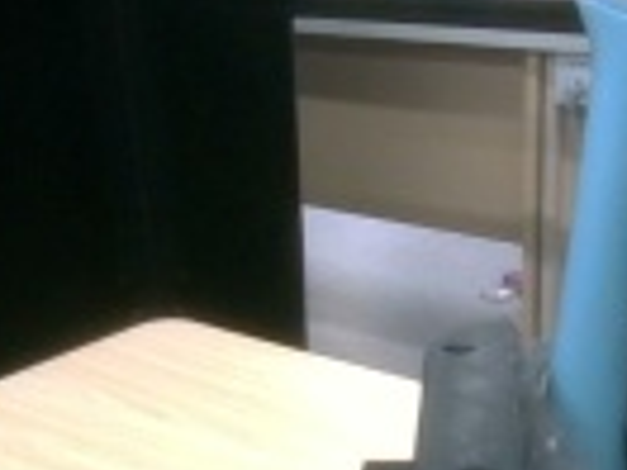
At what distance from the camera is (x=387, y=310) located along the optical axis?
2441mm

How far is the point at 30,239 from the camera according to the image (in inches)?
61.09

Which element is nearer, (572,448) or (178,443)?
(572,448)

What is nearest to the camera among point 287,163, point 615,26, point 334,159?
point 615,26

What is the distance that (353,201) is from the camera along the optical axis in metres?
2.040

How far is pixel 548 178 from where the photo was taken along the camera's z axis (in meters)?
1.734

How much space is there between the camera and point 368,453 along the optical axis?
0.517m

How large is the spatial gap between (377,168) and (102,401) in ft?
4.663

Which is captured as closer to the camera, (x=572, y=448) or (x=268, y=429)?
(x=572, y=448)

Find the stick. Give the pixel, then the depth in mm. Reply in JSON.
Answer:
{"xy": [610, 244], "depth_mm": 89}

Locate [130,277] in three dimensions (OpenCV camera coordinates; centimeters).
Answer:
(-26.8, 6.8, 162.4)

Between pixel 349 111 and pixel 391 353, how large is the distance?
0.554 m

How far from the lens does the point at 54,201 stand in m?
1.571

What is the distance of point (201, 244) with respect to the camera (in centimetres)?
160.3

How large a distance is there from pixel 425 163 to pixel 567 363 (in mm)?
1827

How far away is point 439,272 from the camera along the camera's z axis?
267.4 cm

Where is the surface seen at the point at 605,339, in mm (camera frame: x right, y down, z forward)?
(26, 9, 90)

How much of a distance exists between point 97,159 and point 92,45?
16.3cm
